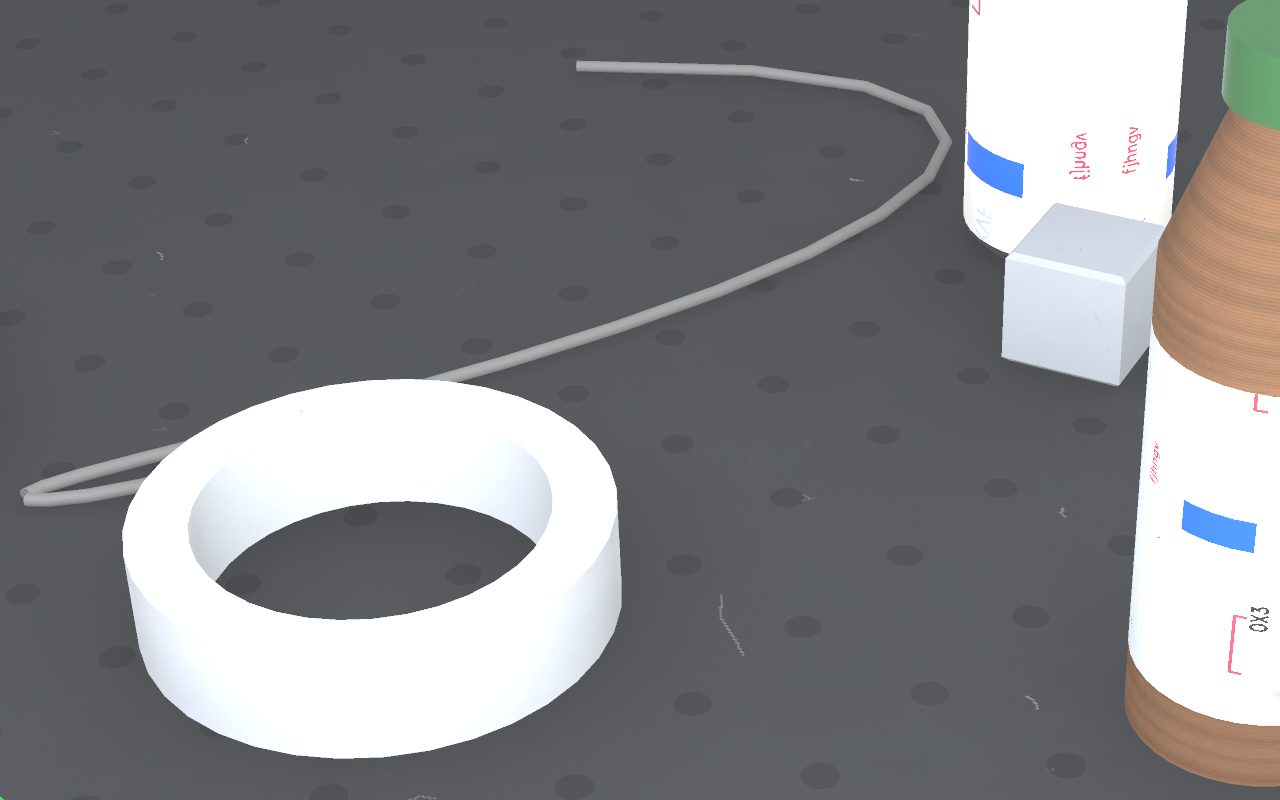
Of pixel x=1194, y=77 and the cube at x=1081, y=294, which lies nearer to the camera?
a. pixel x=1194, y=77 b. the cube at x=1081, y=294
b.
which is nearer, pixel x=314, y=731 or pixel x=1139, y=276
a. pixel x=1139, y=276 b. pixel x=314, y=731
b.
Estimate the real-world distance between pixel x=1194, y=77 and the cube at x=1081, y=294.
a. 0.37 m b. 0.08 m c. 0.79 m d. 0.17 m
d.
